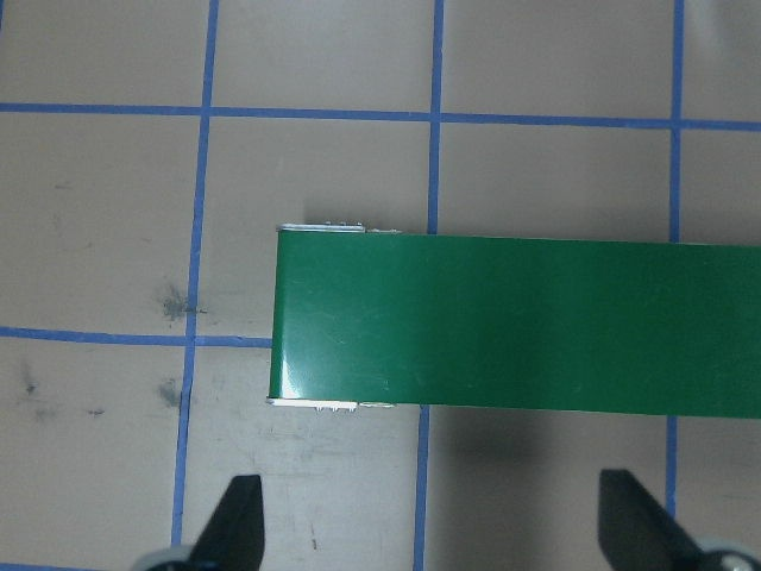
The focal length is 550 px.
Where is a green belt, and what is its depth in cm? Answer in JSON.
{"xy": [389, 318], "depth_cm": 49.0}
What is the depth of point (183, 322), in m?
0.568
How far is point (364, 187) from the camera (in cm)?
57.3
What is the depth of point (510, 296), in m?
0.488
